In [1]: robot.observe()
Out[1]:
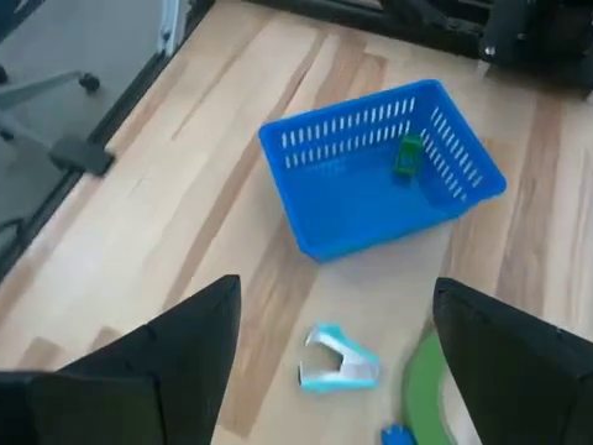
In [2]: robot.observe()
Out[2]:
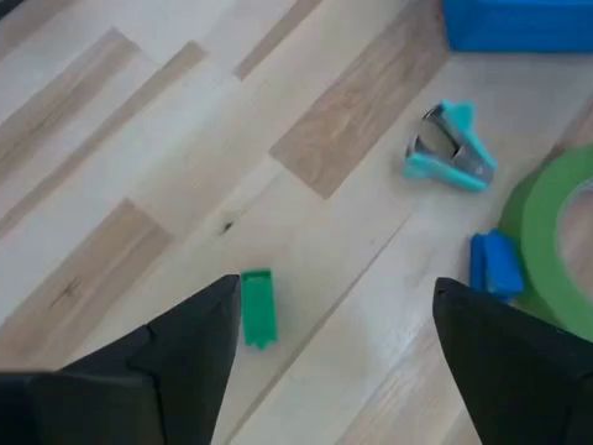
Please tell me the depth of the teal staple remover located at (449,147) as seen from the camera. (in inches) 9.2 inches.
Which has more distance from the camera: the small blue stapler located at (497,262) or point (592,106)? Point (592,106).
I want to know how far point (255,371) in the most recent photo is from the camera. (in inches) 8.5 inches.
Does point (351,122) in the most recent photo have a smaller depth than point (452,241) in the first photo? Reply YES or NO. YES.
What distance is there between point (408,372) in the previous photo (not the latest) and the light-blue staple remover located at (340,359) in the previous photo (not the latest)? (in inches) 1.8 inches.
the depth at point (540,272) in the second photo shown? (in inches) 8.2 inches.
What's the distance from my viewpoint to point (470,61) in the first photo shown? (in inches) 16.0 inches.
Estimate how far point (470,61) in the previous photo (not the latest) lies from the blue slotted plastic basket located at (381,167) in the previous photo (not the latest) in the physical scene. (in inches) 6.5 inches.
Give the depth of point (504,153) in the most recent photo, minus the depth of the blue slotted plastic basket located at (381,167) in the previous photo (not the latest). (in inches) -4.1 inches.
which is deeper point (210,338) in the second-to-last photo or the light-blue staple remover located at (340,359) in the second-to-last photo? The light-blue staple remover located at (340,359) in the second-to-last photo.
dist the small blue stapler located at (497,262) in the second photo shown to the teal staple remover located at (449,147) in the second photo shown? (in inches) 2.8 inches.
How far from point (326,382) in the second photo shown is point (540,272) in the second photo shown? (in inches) 5.0 inches.
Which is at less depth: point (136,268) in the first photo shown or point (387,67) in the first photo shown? Point (136,268) in the first photo shown.
